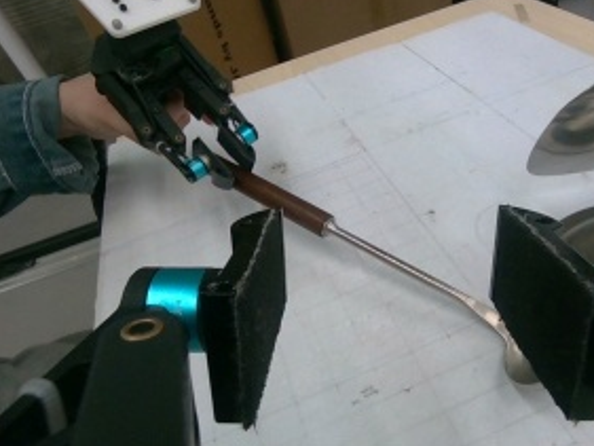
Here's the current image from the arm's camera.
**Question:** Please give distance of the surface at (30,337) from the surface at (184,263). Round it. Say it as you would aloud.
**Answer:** one hundred fourteen centimetres

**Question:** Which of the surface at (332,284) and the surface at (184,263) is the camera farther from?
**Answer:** the surface at (184,263)

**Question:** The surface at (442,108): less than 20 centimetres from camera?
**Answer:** no

